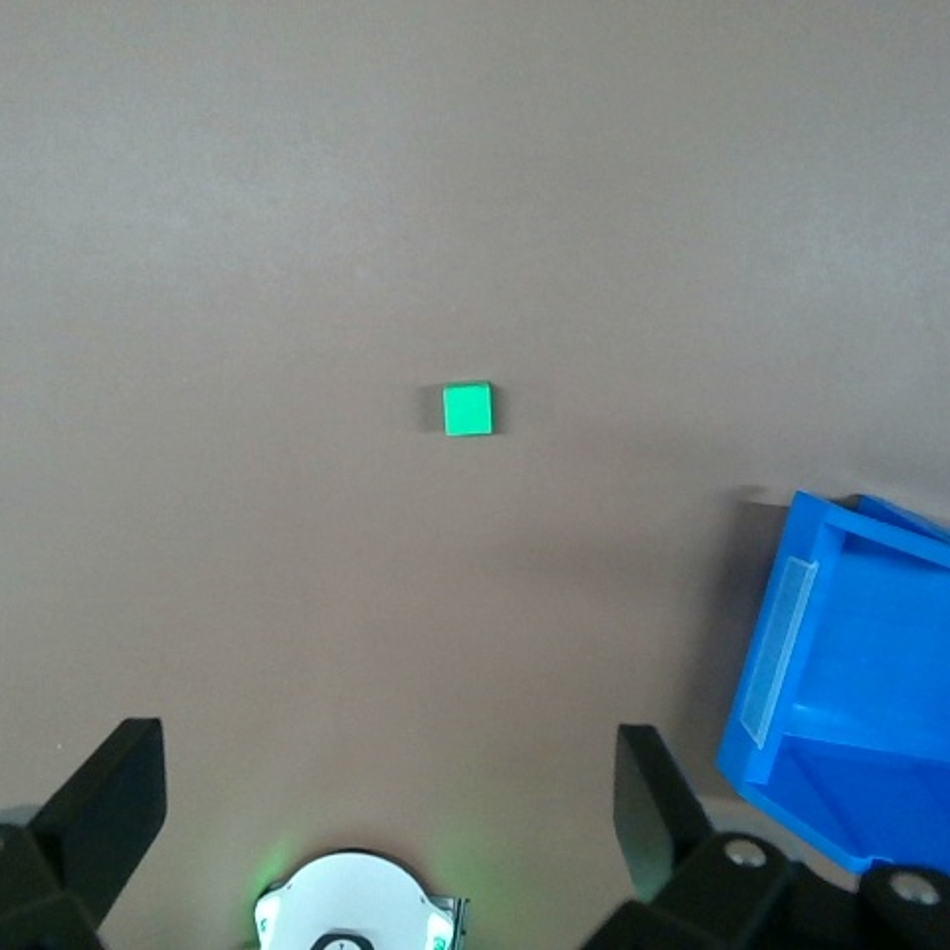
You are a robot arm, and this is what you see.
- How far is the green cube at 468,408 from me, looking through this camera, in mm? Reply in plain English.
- The distance from the camera to the green cube at 468,408 is 571 millimetres.
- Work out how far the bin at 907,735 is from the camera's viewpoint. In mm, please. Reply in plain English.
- The distance between the lens and the bin at 907,735 is 652 millimetres.
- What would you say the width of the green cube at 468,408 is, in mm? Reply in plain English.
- The breadth of the green cube at 468,408 is about 40 millimetres.
